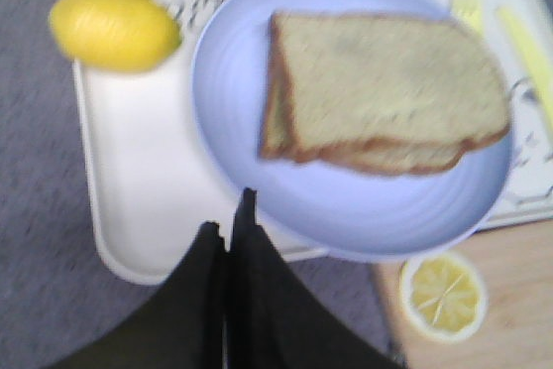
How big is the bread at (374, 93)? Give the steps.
Actual span ≈ 14.7 cm
Opposite edges: (270, 84), (508, 105)
Span in the image = √((508 - 270)² + (105 - 84)²) = 239 px
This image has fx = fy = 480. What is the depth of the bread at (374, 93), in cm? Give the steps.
Distance = focal length × actual span / span in the image = 480 × 14.7 / 239 = 29.5 cm
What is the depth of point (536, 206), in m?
0.356
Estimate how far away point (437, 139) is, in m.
0.282
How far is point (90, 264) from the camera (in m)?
0.301
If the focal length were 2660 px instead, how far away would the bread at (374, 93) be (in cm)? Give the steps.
Distance = focal length × actual span / span in the image = 2660 × 14.7 / 239 = 163.6 cm
